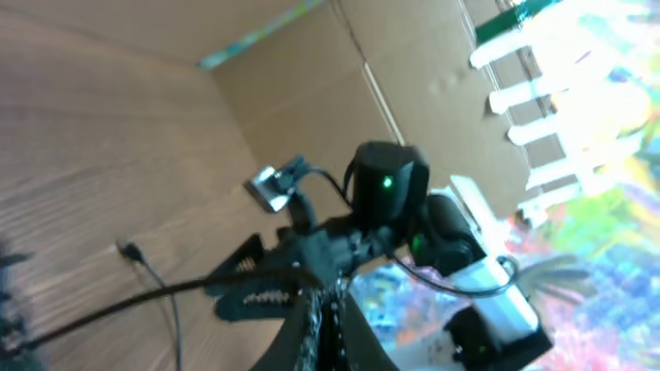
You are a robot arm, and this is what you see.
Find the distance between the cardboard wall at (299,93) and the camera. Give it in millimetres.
1015
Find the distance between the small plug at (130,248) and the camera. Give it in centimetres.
49.1
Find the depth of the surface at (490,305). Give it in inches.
15.9
